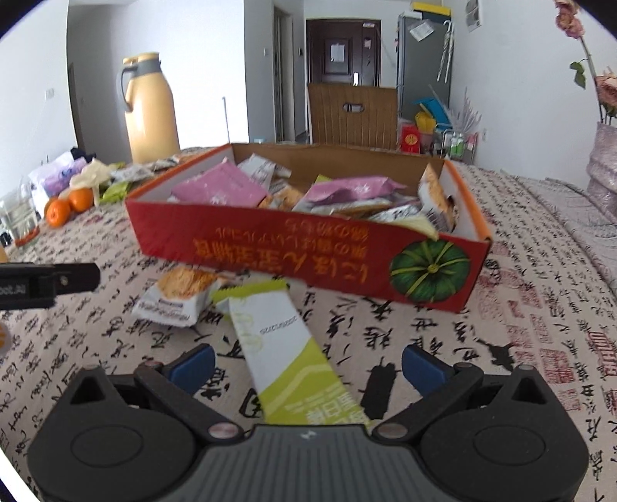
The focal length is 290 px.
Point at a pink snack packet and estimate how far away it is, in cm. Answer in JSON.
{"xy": [371, 187], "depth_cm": 24.7}
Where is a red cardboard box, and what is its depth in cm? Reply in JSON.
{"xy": [356, 256], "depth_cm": 20.2}
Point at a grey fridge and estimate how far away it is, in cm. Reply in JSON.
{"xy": [418, 58], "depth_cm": 206.4}
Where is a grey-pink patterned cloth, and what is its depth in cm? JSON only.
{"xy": [540, 306], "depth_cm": 21.0}
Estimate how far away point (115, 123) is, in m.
2.630
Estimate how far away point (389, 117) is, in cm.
105.0
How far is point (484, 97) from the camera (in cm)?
137.2
